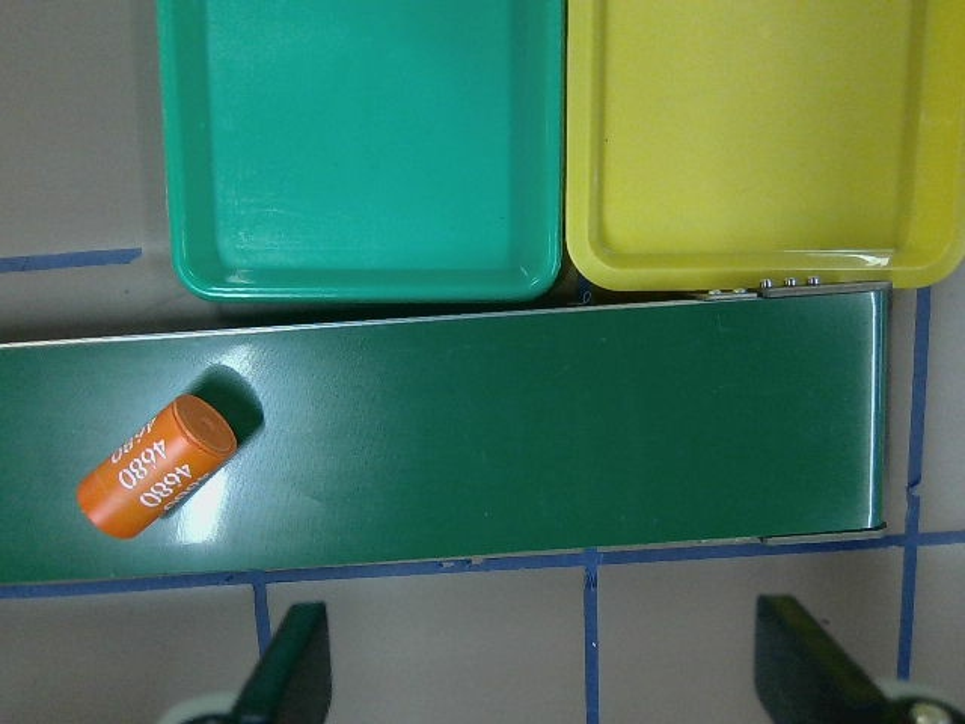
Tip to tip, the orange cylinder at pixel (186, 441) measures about 97 mm.
